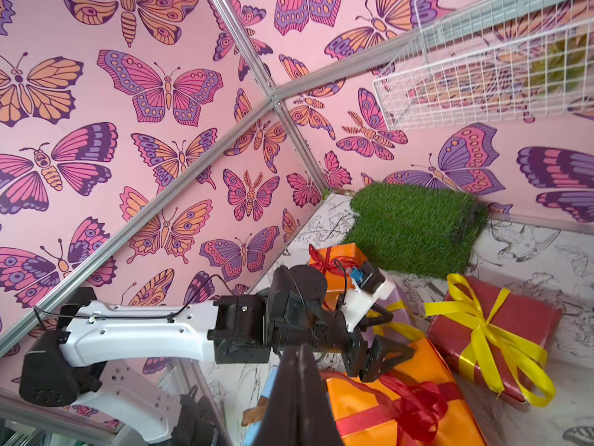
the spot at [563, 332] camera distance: 39.4 cm
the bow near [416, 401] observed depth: 34.2 cm
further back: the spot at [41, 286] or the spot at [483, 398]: The spot at [41, 286]
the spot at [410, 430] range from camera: 32.7 cm
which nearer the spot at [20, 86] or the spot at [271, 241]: The spot at [20, 86]
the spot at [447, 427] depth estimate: 31.2 cm
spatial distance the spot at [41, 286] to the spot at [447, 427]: 85.9 cm
